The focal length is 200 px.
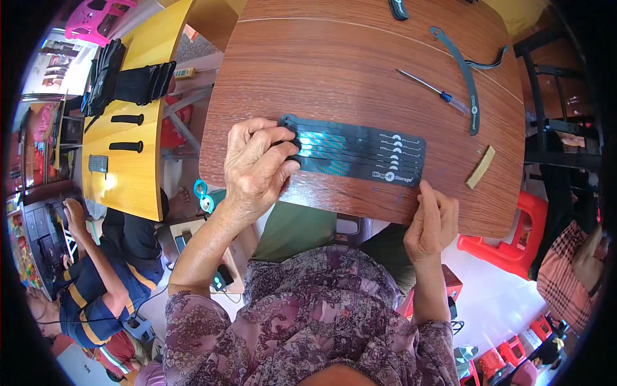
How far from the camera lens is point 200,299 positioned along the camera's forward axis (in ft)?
0.738

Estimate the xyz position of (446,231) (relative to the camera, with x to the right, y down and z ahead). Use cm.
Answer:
(16.8, 5.1, 20.3)

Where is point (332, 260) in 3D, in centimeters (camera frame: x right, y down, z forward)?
(3.5, 12.3, 33.6)

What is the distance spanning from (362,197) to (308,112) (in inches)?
5.32

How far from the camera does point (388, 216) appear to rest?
0.260m

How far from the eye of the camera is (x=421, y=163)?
0.238 metres

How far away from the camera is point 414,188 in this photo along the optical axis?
0.247m

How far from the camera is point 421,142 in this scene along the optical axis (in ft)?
0.769

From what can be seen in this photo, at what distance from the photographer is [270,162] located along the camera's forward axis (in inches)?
7.77

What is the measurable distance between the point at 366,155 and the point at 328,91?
100 mm

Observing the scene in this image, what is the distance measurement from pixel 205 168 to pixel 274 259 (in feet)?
0.697

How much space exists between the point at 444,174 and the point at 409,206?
75 millimetres

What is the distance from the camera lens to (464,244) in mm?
728

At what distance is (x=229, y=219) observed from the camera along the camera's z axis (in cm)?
22.4

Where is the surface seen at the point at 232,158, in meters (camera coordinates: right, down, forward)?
(-0.086, -0.034, 0.198)

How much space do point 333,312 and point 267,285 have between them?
0.495 ft

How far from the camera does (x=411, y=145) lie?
23.8 centimetres

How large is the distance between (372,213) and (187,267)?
0.288 m
